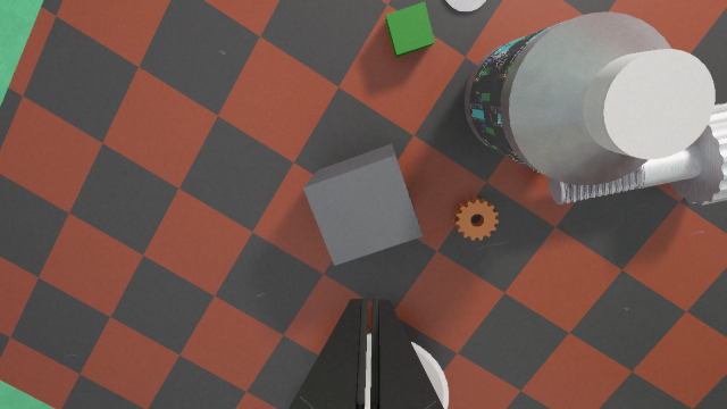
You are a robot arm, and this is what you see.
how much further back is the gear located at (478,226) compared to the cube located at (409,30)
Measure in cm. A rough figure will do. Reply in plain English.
Roughly 4 centimeters.
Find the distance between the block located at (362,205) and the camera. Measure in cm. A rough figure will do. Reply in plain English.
Estimated at 21 centimeters.
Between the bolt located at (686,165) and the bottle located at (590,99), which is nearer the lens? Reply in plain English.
That's the bottle.
